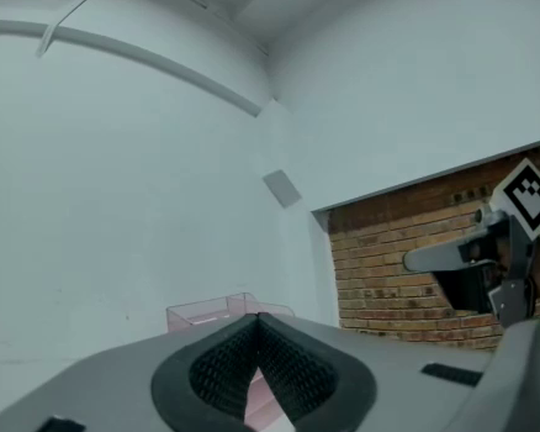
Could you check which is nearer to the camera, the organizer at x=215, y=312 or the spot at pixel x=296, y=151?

organizer at x=215, y=312

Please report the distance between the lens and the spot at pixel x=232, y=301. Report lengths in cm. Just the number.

61.7

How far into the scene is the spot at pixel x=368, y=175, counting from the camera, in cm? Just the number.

82.7

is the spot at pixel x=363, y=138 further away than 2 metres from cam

nope

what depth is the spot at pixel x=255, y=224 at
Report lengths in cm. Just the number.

90.8

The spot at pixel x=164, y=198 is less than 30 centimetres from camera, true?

nope

